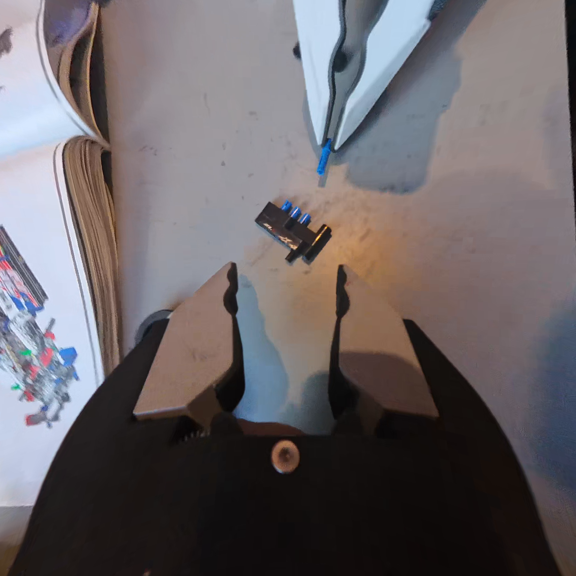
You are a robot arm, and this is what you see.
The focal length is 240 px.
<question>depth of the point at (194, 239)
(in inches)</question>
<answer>7.0</answer>
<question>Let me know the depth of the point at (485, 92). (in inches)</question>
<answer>5.8</answer>
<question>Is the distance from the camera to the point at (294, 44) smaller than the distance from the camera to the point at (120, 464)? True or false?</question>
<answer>false</answer>
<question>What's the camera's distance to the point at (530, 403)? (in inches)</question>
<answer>5.0</answer>
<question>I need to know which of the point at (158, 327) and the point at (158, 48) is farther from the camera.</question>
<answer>point at (158, 48)</answer>
